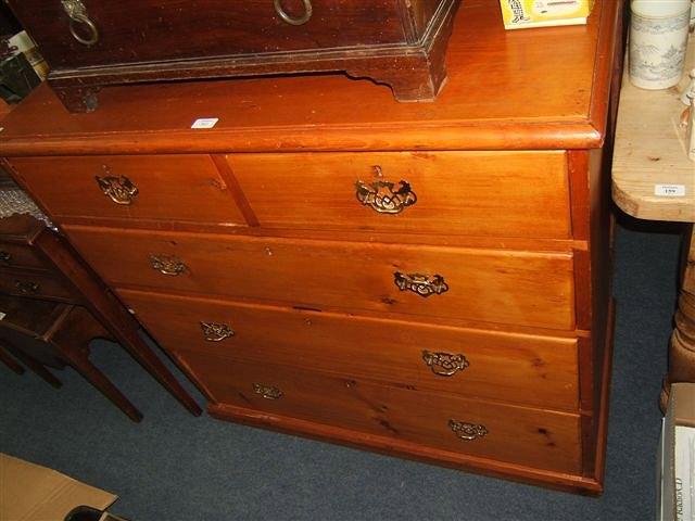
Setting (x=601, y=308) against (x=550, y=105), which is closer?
(x=550, y=105)

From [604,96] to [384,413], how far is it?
0.98 meters

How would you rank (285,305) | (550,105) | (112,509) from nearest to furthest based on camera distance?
1. (550,105)
2. (285,305)
3. (112,509)

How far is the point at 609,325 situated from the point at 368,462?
79 cm

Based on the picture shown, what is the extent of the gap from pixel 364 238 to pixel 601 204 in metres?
0.43

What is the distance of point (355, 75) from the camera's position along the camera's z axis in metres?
0.81

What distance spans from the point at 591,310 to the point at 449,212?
0.96 ft

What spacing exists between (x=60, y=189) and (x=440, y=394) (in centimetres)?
91

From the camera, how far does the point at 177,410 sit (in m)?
1.97

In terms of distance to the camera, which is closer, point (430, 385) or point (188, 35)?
point (188, 35)

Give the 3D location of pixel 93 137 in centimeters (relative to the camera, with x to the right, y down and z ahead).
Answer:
(-43, -21, 98)

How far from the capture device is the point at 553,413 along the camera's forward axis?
1.20 m

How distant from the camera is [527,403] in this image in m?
1.21

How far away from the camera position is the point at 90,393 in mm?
2127

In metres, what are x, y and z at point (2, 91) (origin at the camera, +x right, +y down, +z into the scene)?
(-0.78, -0.38, 1.32)

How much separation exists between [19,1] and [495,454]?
4.50 ft

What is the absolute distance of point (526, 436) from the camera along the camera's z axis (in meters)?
1.32

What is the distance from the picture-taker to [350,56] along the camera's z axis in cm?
80

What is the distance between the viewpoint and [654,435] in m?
1.50

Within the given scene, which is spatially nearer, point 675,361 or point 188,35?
point 188,35

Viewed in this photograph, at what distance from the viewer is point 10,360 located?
7.28ft

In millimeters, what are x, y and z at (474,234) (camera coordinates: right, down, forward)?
(191, -38, 874)

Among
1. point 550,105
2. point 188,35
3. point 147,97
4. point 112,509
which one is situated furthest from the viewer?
point 112,509
